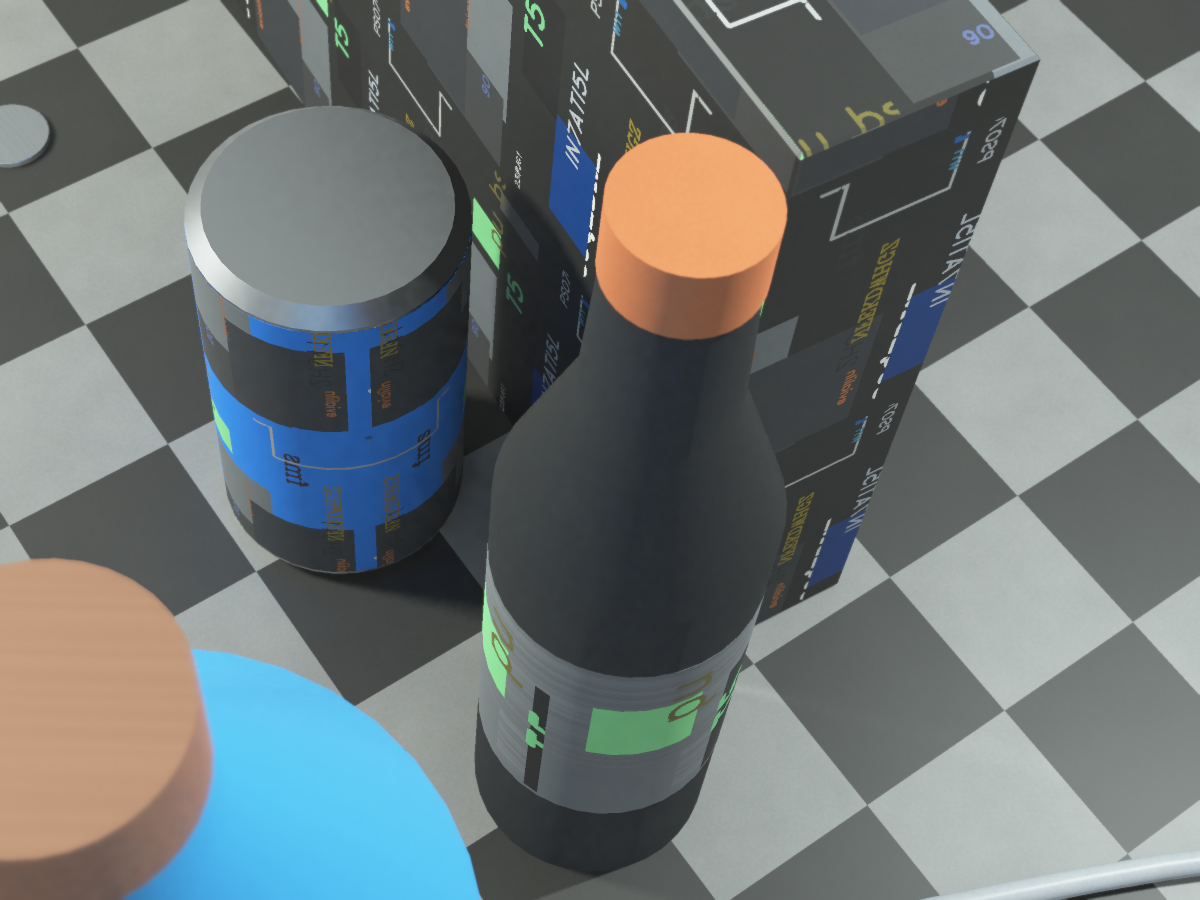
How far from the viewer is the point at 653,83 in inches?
15.47

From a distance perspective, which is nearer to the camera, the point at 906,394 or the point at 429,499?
the point at 906,394

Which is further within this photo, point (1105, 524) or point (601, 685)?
point (1105, 524)

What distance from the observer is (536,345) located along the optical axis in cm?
52.1

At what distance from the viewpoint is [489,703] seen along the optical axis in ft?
1.500

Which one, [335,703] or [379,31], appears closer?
[335,703]

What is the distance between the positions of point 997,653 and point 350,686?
17.7 centimetres

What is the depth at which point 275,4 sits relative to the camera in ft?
1.991

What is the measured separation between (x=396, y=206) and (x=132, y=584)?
0.274m

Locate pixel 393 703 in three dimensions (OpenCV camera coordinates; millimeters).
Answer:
(-54, 67, 520)

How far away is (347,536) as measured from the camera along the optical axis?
517 millimetres

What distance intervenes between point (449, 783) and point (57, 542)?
0.420 feet

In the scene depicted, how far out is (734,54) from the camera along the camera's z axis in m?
0.364

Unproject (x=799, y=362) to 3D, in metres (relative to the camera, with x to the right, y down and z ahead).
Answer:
(0.043, -0.019, 0.420)

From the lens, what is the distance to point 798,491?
479 millimetres

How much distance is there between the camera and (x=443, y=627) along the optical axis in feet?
1.748

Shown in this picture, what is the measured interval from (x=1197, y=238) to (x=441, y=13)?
0.273m

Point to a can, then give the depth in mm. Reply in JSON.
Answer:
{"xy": [334, 331], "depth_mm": 438}
